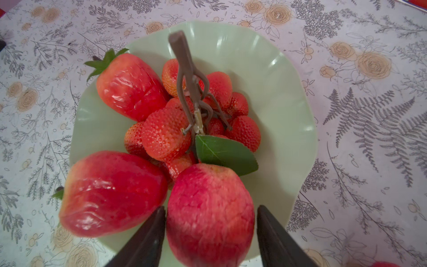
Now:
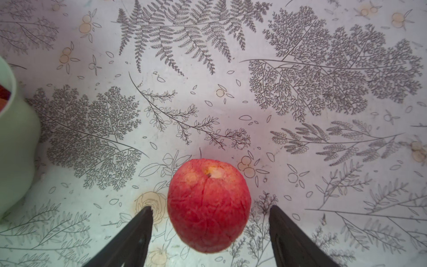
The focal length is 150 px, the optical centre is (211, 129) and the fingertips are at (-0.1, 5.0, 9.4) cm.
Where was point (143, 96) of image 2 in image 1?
[334, 168]
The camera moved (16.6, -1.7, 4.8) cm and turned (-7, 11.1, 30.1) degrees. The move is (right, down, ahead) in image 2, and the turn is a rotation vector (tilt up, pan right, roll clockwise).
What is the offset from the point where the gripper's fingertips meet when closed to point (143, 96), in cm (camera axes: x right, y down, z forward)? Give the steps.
Same point in image 1: (334, 168)
Lens distortion: small
Without the rotation = (334, 168) rotated by (7, -11.1, -30.1) degrees = (291, 95)
Shift in x = 291 - 143 = 148 px
Pixels from centre = 291 - 211 = 80 px
Depth = (focal length * move right - pixels from centre * move ahead) / shift = (150 * 16.6 - 80 * 4.8) / 148 = (2490 - 384) / 148 = 2106 / 148 = 14.2 cm
Right of the camera: about -6.5 cm
Down from the camera: about -2.9 cm
From the fingertips = (right, down, depth) - fingertips = (-6.5, -2.9, 14.2) - (-0.1, 5.0, 9.4) = (-6.4, -7.9, 4.8) cm
If I closed now, would that point be between the fingertips? no
